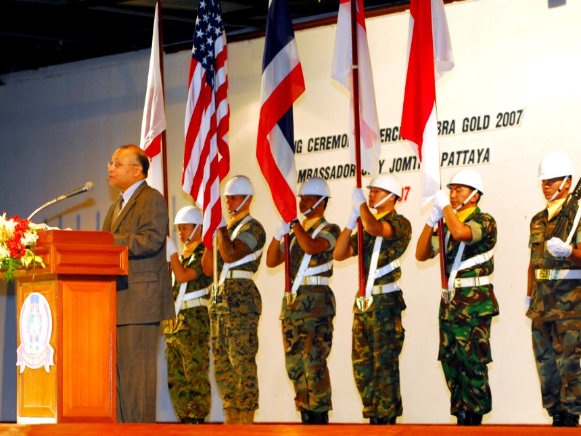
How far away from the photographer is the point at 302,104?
51.9 feet

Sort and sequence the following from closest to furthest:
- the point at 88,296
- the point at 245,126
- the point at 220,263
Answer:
the point at 88,296 < the point at 220,263 < the point at 245,126

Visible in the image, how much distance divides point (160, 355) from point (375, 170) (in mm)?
5227

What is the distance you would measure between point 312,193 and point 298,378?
1.29 meters

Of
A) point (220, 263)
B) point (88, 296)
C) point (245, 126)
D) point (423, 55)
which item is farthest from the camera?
point (245, 126)

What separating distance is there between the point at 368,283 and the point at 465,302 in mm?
904

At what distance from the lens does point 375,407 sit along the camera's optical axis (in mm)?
11844

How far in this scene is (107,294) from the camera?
9177 mm

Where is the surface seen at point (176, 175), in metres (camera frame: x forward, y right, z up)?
(17.12, -1.02, 0.39)

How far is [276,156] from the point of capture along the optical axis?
40.0 feet

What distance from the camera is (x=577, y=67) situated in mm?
13272

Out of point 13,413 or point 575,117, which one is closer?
point 575,117

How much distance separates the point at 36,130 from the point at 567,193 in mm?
8561

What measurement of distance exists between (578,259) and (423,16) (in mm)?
1730

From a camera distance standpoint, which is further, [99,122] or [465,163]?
[99,122]

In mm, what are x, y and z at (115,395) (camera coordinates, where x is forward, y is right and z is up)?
(9112, -837, -852)

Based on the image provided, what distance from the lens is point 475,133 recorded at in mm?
14037

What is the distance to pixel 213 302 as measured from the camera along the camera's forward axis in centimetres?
1350

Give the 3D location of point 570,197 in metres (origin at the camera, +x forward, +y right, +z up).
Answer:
(11.44, 1.69, 0.12)

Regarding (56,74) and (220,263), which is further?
(56,74)

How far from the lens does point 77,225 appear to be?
18.2 metres

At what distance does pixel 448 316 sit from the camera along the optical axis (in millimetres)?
11363

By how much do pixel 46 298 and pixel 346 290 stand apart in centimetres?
635
